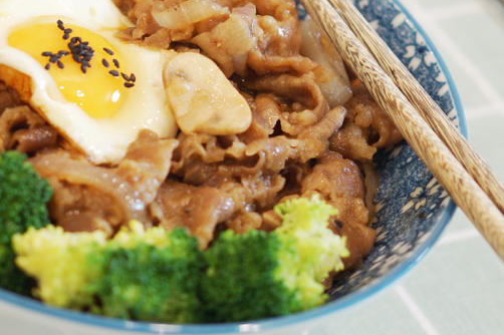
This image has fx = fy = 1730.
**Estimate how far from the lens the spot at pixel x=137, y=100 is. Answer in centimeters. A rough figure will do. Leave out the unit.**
45

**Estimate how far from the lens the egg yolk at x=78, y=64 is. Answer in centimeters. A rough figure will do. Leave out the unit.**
45

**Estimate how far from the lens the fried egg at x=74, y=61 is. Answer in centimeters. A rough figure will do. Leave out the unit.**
45

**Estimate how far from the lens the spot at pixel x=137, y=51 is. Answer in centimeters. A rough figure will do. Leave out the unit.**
47

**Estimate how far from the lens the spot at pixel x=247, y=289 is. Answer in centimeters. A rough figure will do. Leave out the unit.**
39

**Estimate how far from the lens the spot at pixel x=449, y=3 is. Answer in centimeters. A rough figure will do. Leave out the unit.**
59

